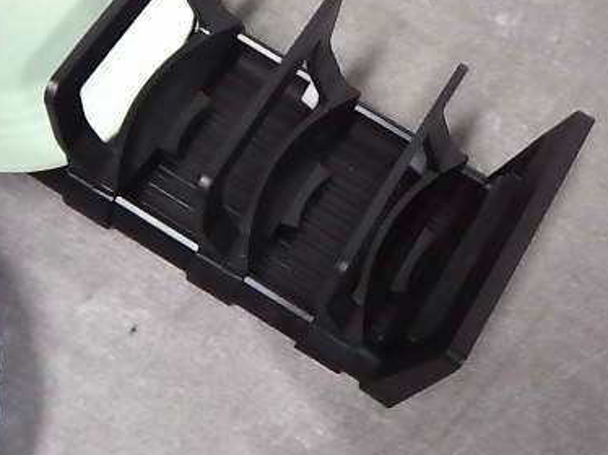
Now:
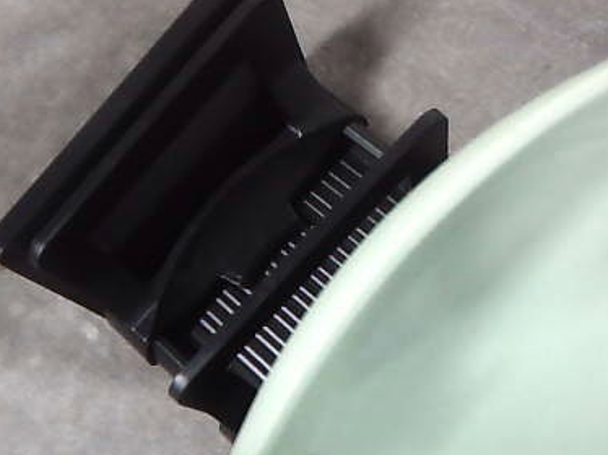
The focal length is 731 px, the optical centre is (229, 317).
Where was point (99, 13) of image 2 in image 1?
out of view
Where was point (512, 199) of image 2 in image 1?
out of view
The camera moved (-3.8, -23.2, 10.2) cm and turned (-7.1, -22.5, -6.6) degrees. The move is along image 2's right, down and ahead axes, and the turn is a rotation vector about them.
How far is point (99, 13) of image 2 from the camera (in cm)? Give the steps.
Same point in image 1: out of view, so can't triangulate
Depth by eye ≈ 30.6 cm
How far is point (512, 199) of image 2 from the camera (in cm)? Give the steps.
Same point in image 1: out of view, so can't triangulate
Depth by eye ≈ 12.8 cm
